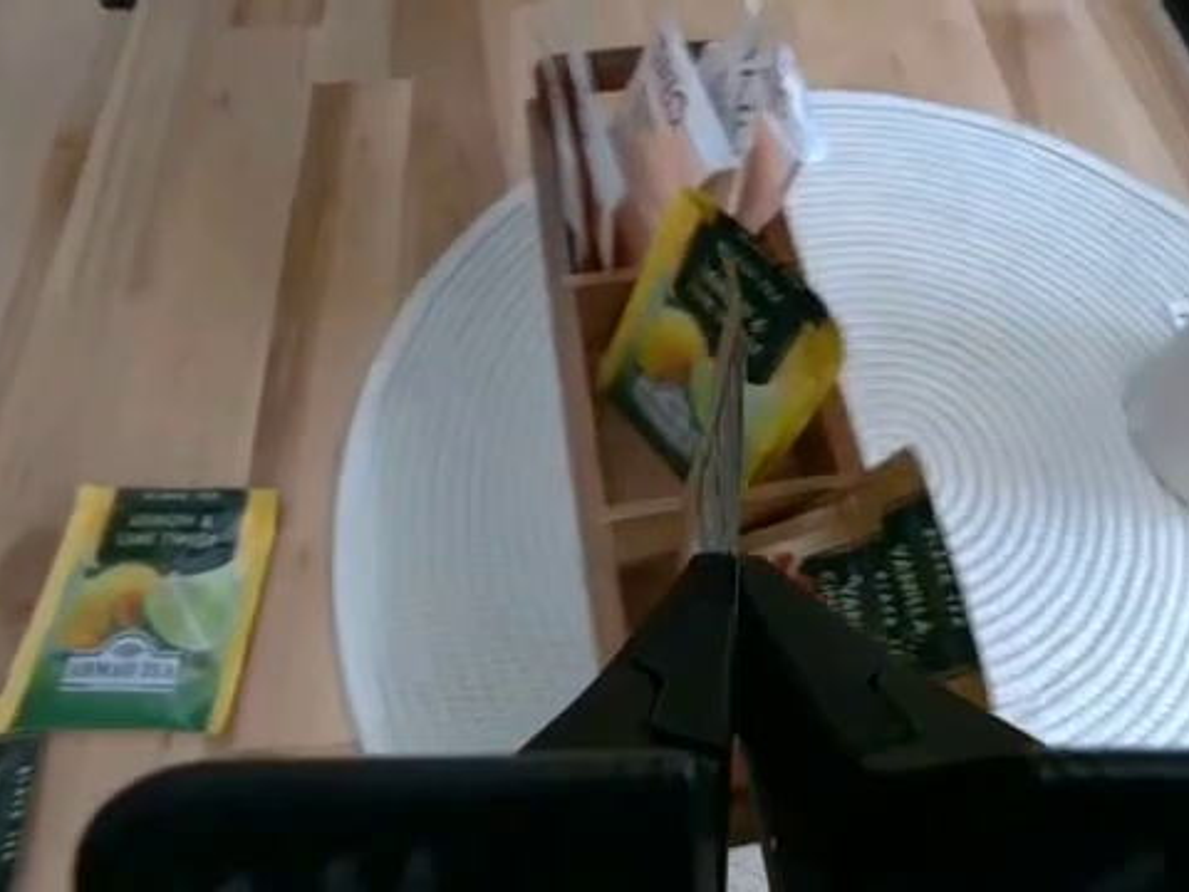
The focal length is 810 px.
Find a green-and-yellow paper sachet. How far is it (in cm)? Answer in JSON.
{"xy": [135, 645], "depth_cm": 23.5}
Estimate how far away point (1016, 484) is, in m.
0.268
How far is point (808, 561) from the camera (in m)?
0.200
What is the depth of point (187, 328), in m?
0.294
